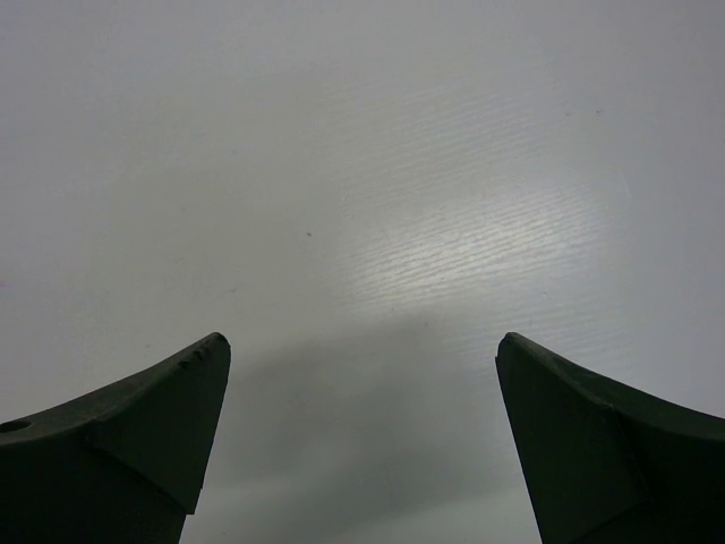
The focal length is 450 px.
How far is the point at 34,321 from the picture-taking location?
10.53 inches

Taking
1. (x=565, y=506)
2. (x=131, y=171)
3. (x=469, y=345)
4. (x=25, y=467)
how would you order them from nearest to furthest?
1. (x=25, y=467)
2. (x=565, y=506)
3. (x=469, y=345)
4. (x=131, y=171)

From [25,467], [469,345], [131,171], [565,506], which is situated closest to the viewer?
[25,467]

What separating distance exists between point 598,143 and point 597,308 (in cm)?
9.2

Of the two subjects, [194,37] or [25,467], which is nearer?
[25,467]

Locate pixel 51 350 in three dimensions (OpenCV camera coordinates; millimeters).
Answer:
(-190, 46, 265)

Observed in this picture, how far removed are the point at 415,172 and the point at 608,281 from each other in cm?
12.1

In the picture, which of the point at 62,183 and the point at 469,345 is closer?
the point at 469,345

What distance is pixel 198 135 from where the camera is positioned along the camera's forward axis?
0.875ft

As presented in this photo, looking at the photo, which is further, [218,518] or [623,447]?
[218,518]

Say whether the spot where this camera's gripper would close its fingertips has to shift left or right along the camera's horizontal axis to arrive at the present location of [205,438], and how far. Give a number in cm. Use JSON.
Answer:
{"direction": "left", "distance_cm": 4.4}

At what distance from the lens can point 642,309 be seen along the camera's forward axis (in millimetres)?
236

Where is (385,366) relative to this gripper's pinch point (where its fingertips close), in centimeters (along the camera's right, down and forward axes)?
(1.2, 2.7, 9.8)

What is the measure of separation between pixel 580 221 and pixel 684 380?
0.099 meters

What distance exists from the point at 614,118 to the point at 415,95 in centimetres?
11.2

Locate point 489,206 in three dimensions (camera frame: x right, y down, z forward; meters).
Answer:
(0.068, -0.038, 0.248)

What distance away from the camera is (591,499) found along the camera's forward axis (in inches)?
3.44

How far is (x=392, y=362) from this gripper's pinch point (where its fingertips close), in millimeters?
102

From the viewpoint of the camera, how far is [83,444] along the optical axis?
0.237ft

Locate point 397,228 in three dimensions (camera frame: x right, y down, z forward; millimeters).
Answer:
(16, -26, 252)

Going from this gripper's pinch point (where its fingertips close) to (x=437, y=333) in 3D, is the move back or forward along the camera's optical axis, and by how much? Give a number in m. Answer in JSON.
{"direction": "forward", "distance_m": 0.097}

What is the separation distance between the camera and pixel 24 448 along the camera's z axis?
0.060 metres

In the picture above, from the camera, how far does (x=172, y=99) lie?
270 millimetres

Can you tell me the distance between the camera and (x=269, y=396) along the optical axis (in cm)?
25.1

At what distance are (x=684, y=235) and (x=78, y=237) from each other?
348mm

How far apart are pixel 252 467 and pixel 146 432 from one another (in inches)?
6.90

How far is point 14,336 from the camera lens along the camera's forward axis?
268mm
